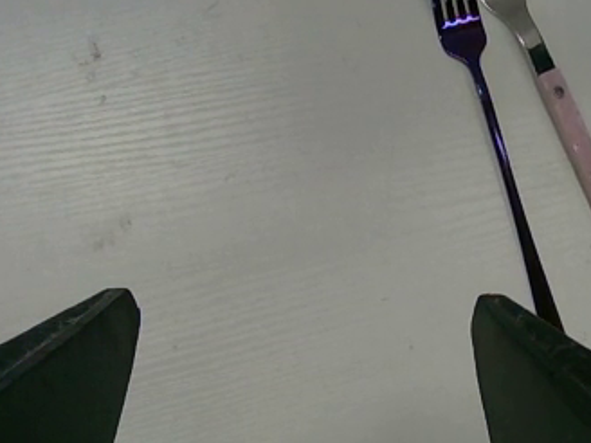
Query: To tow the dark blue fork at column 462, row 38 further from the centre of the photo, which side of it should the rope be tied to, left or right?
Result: right
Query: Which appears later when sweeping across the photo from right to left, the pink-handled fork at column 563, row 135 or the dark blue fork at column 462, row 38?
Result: the dark blue fork
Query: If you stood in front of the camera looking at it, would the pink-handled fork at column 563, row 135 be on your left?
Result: yes
